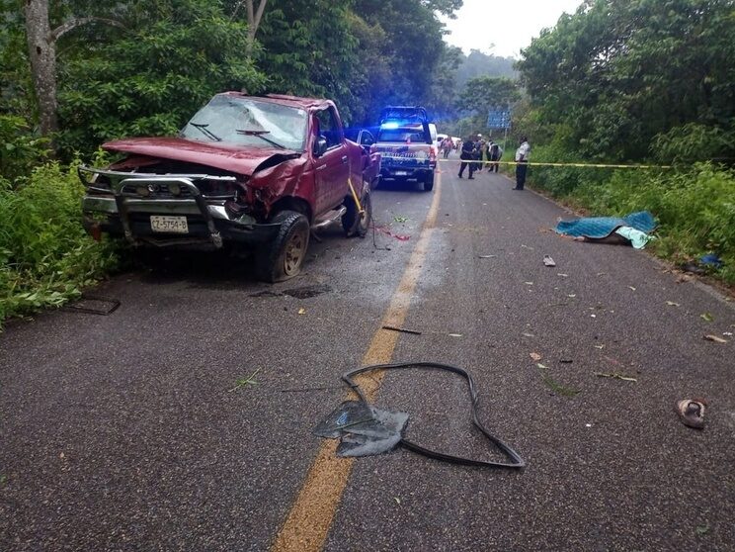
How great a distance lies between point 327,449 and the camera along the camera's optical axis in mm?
2525

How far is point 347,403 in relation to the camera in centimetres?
296

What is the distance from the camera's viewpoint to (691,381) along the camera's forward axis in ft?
11.2

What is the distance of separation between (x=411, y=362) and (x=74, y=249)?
150 inches

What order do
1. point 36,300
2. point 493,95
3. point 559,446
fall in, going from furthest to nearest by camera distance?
point 493,95
point 36,300
point 559,446

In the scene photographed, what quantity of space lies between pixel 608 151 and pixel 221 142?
11.5 meters

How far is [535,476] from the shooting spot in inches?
93.4

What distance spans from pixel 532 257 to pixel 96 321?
5.36 meters

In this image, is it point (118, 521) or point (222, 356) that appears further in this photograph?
point (222, 356)

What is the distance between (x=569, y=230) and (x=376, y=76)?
16897mm

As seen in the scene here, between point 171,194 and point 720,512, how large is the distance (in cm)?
443

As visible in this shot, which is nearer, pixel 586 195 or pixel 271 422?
pixel 271 422

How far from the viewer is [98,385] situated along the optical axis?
10.2ft

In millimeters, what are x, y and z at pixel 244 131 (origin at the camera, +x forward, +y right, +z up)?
(5842, -1436, 1690)

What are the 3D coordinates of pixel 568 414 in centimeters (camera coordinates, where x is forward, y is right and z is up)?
(293, 118, -81)

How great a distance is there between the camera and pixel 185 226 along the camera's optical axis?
179 inches

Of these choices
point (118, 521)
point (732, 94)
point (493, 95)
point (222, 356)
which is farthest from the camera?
point (493, 95)

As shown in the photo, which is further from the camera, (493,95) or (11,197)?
(493,95)

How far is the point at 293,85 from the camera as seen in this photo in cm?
1383

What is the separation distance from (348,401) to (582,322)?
2511 millimetres

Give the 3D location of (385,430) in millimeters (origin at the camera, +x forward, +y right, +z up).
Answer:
(2697, 99, -833)

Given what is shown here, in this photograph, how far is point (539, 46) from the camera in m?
15.4

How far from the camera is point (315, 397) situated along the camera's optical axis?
3021 mm
